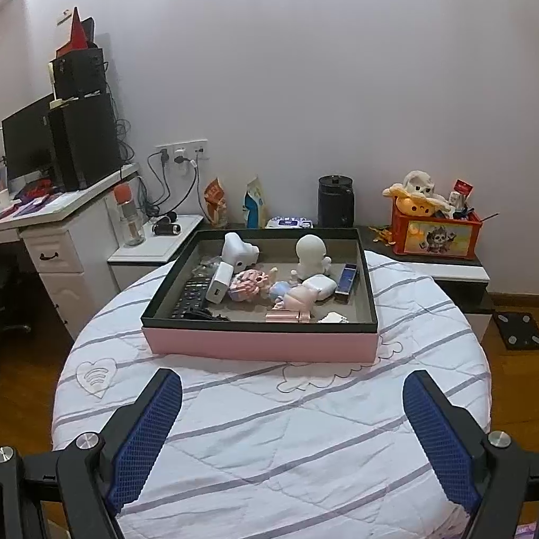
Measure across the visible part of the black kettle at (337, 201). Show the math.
True size: about 14.1 cm
Endpoints: (317, 201), (354, 201)
Size in the image = 354 - 317 = 37 px
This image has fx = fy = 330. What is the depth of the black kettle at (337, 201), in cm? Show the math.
Depth = focal length * true size / size in the image = 330 * 14.1 / 37 = 125.8 cm
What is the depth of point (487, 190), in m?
1.172
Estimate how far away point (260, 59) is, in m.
1.018
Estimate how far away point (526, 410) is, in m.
0.970
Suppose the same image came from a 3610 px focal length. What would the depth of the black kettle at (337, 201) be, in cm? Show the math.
Depth = focal length * true size / size in the image = 3610 * 14.1 / 37 = 1375.7 cm
